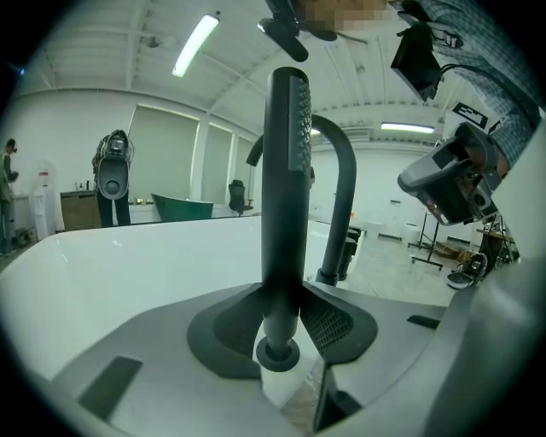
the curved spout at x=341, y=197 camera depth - 0.15 m
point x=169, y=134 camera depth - 1.99 m
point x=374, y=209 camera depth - 3.17 m
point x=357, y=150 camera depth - 3.22 m
